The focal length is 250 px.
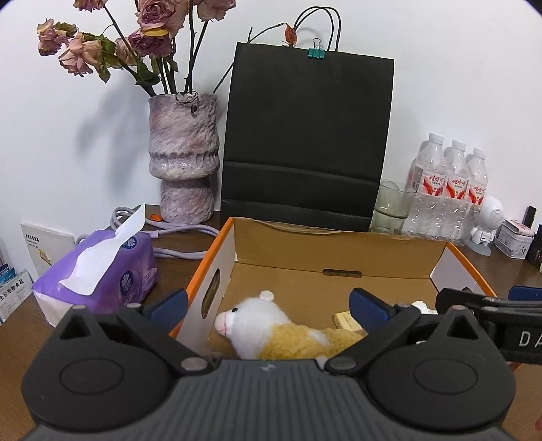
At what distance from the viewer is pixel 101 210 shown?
1.993 ft

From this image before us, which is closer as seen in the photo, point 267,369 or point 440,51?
point 267,369

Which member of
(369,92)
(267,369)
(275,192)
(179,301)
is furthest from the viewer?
(275,192)

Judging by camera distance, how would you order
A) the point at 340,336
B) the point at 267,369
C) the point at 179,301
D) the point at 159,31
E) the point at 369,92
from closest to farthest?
the point at 267,369 → the point at 179,301 → the point at 340,336 → the point at 159,31 → the point at 369,92

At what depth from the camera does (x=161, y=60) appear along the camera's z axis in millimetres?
299

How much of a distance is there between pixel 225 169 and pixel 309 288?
0.744ft

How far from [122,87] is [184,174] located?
0.33 metres

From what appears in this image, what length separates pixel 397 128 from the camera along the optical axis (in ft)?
1.44

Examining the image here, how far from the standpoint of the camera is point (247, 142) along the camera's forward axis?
38.2 cm

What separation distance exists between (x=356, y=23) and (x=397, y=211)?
38.7 cm

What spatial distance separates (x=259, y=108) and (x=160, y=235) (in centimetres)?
27.2

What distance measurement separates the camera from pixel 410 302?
11.98 inches

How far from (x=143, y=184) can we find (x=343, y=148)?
1.522 feet

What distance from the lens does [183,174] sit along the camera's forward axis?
403 millimetres

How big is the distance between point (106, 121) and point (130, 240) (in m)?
0.45

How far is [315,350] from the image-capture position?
0.16 metres

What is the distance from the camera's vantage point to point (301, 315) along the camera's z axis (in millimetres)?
281

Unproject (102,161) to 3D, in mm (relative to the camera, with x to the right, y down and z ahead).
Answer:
(-438, -173, 545)

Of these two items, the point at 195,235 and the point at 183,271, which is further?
the point at 195,235

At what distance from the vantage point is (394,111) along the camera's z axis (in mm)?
425

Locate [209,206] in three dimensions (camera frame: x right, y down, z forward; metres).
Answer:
(-0.116, -0.041, 0.483)

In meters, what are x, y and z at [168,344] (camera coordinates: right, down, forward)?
(-0.031, 0.035, 0.067)

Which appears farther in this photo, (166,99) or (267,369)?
(166,99)
